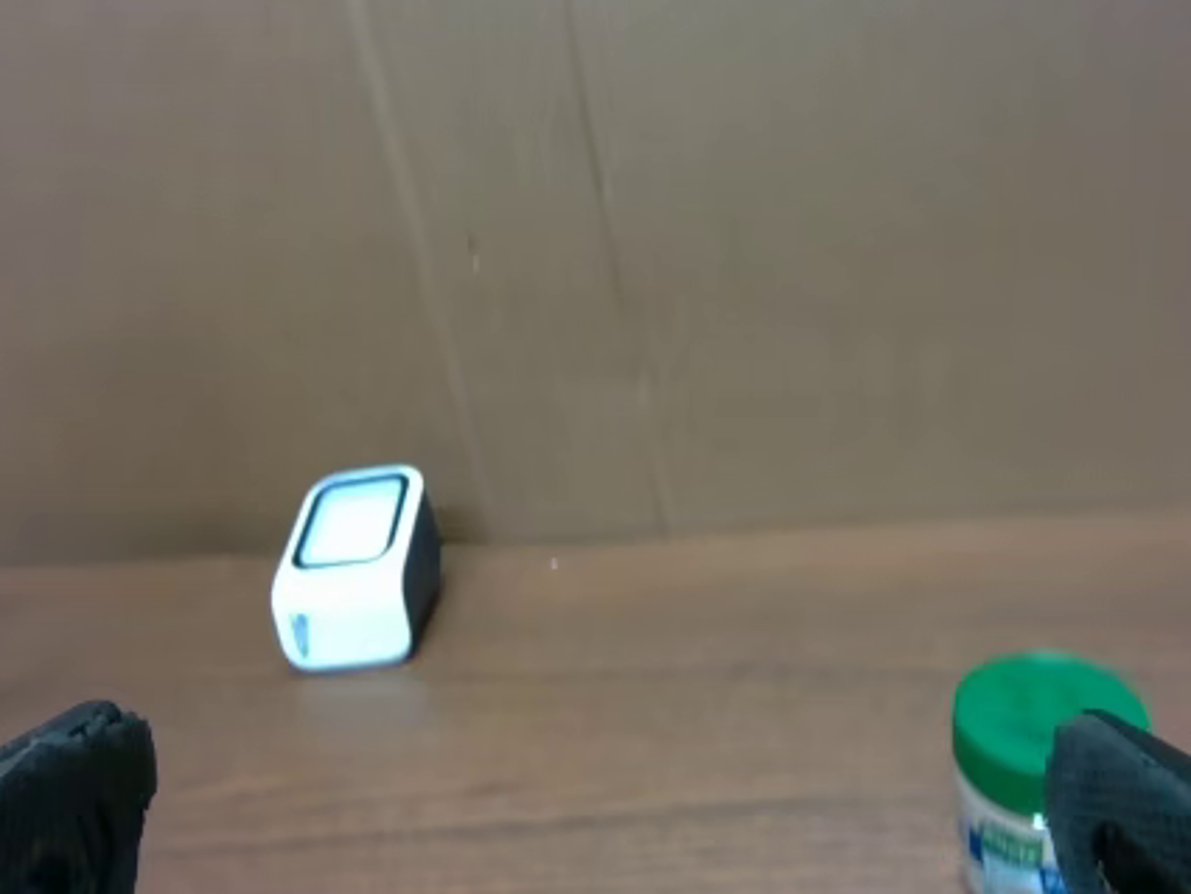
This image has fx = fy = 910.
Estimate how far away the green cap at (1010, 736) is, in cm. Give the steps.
Actual size: about 6.6 cm
Endpoints: (963, 775), (1099, 667)
Apparent size = sqrt((1099 - 963)^2 + (775 - 667)^2) = 174 px
Distance = focal length * actual size / apparent size = 910 * 6.6 / 174 = 34.5 cm
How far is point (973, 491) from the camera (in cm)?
61.0
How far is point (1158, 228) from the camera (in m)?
0.521
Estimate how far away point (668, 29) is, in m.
0.544
